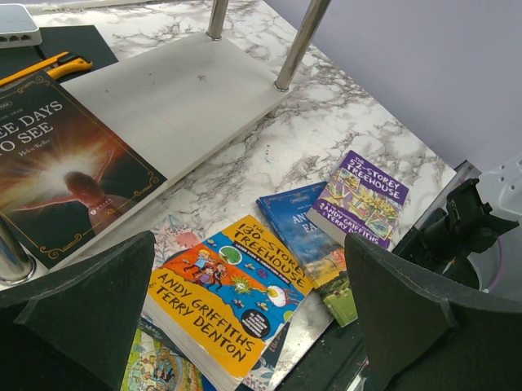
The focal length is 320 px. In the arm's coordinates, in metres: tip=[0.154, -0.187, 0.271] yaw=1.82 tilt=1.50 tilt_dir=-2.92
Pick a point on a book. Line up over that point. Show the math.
Book: pixel (73, 178)
Going straight down, the gripper lands at: (195, 328)
Error right in the picture ≈ -0.143 m
Error up in the picture ≈ 0.142 m
Picture right, in the arm's axes = (cos(yaw), sin(yaw)) = (cos(1.82), sin(1.82)) = (-0.247, 0.969)
Picture up, in the arm's axes = (-sin(yaw), cos(yaw)) = (-0.969, -0.247)
Move = error right * picture right + error up * picture up = -0.143 * (-0.247, 0.969) + 0.142 * (-0.969, -0.247) = (-0.102, -0.174) m
Goal = tip + move = (0.154, -0.187) + (-0.102, -0.174) = (0.052, -0.361) m
Length of the move = sqrt((-0.102)^2 + (-0.174)^2) = 0.202 m
Already lined up (within 0.02 m)? 0.202 >= 0.02, so no
